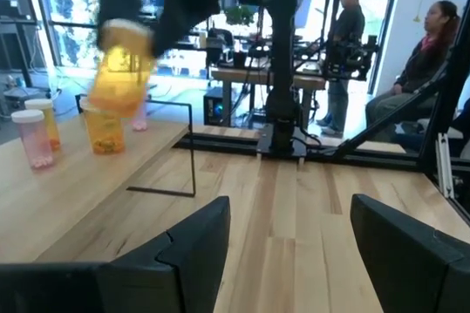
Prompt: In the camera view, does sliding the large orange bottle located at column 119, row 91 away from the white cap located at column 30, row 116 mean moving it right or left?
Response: right

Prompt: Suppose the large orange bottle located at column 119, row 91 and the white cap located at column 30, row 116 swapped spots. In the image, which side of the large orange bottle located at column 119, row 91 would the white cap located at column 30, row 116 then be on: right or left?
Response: right

